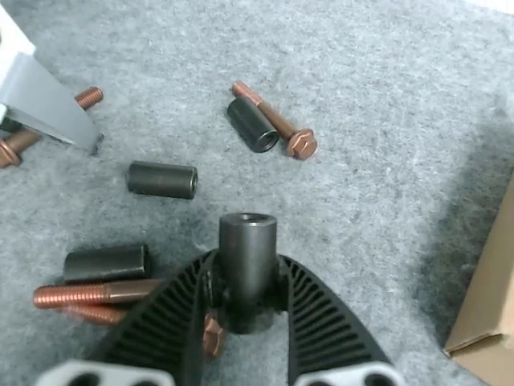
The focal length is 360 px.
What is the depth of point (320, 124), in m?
0.235
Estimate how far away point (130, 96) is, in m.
0.232
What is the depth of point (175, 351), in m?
0.082
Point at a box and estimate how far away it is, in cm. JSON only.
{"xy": [480, 341], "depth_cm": 14.1}
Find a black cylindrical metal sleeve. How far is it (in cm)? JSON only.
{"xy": [150, 178], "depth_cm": 18.4}
